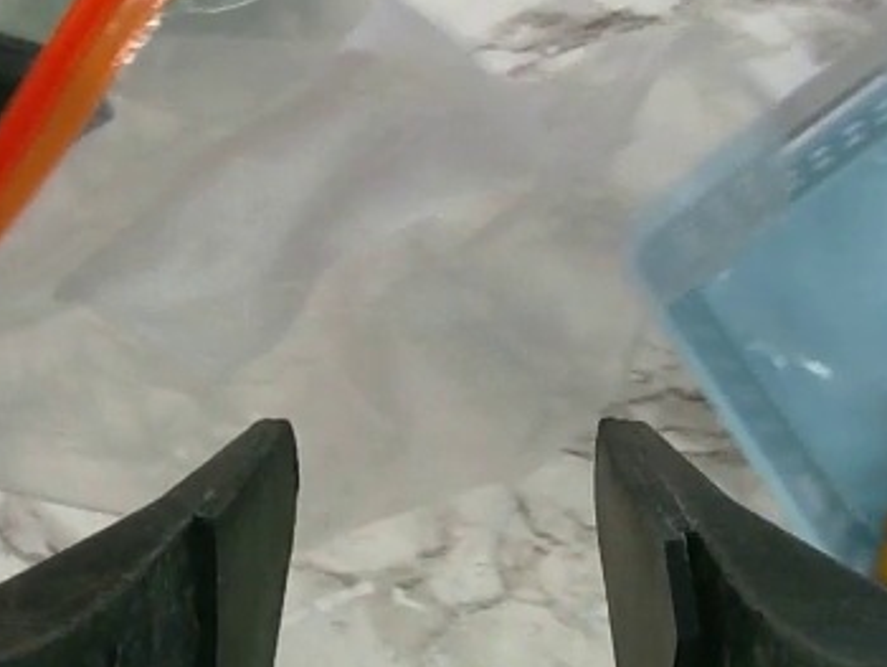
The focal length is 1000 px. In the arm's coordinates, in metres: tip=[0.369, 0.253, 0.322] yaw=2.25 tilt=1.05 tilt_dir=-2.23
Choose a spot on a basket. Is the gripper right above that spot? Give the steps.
Basket: at (867, 270)
Where the gripper would land: (734, 435)
Gap right in the picture ≈ 0.058 m
Gap up in the picture ≈ 0.067 m
Picture right, in the arm's axes = (cos(yaw), sin(yaw)) = (cos(2.25), sin(2.25)) = (-0.628, 0.778)
Picture up, in the arm's axes = (-sin(yaw), cos(yaw)) = (-0.778, -0.628)
Move = gap right × picture right + gap up × picture up = 0.058 × (-0.628, 0.778) + 0.067 × (-0.778, -0.628) = (-0.089, 0.003) m
Goal = tip + move = (0.369, 0.253) + (-0.089, 0.003) = (0.280, 0.256) m
Distance to move = √((-0.089)² + 0.003²) = 0.089 m
Lined up (within 0.02 m)? 0.089 ≥ 0.02, so no
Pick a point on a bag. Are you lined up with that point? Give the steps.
Bag: at (353, 234)
Where the gripper would land: (734, 435)
Gap right in the picture ≈ -0.181 m
Gap up in the picture ≈ 0.102 m
Picture right, in the arm's axes = (cos(yaw), sin(yaw)) = (cos(2.25), sin(2.25)) = (-0.628, 0.778)
Picture up, in the arm's axes = (-sin(yaw), cos(yaw)) = (-0.778, -0.628)
Move = gap right × picture right + gap up × picture up = -0.181 × (-0.628, 0.778) + 0.102 × (-0.778, -0.628) = (0.034, -0.205) m
Goal = tip + move = (0.369, 0.253) + (0.034, -0.205) = (0.403, 0.048) m
Distance to move = √(0.034² + (-0.205)²) = 0.208 m
Lined up (within 0.02 m)? 0.208 ≥ 0.02, so no
